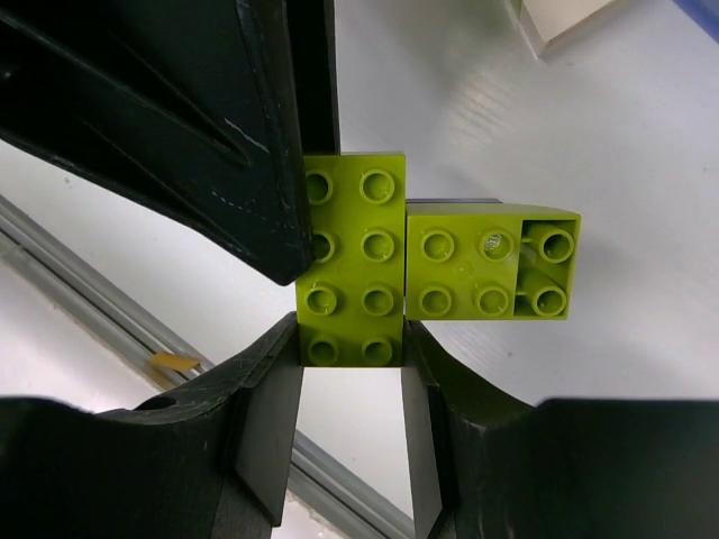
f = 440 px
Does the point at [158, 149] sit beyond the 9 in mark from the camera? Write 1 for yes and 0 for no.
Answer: 0
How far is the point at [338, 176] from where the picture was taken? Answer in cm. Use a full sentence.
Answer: The estimated depth of the point at [338, 176] from the camera is 11.6 cm.
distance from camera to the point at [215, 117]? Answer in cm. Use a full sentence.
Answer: In this image, the depth of the point at [215, 117] is roughly 8.9 cm.
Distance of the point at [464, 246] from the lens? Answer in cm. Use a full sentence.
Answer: The z-distance from the camera to the point at [464, 246] is 11.9 cm.
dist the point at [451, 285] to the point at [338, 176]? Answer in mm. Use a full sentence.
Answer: The direct distance between the point at [451, 285] and the point at [338, 176] works out to 43 mm.
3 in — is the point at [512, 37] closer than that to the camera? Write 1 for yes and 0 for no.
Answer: 0
